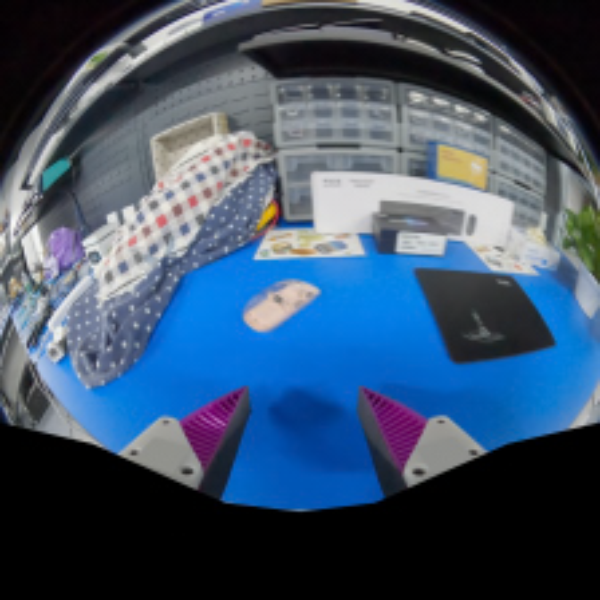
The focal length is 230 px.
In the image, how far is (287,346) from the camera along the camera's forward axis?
0.269 metres

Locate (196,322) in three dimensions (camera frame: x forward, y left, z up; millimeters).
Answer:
(315, 150, -34)

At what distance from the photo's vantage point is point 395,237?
0.404 meters

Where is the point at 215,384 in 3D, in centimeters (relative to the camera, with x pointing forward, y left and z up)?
(23.2, 9.2, -9.3)

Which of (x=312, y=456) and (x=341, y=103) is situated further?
(x=341, y=103)

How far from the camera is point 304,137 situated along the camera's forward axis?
1.460 ft

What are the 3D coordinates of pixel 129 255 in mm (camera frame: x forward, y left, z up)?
(344, 317, 81)

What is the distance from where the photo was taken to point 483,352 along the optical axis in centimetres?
22.0

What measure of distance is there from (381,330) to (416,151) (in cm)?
44.4

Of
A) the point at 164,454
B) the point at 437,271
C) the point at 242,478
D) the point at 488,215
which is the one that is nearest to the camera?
the point at 164,454

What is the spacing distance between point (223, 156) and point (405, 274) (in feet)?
1.452

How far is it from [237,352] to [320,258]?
0.796ft

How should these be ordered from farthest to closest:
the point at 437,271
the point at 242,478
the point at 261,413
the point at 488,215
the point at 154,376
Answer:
the point at 488,215 > the point at 437,271 > the point at 154,376 > the point at 261,413 > the point at 242,478

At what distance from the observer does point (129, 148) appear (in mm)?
583

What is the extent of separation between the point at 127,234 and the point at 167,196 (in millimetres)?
110

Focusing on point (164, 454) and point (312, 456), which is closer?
point (164, 454)

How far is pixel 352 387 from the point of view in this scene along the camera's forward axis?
219 mm

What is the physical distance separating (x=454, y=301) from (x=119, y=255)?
1.905ft

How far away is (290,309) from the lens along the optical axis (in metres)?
0.309

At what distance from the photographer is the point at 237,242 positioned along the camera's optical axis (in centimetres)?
47.2

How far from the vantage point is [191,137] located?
564 mm

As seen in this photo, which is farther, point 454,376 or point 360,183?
point 360,183

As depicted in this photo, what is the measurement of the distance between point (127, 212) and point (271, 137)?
0.717m
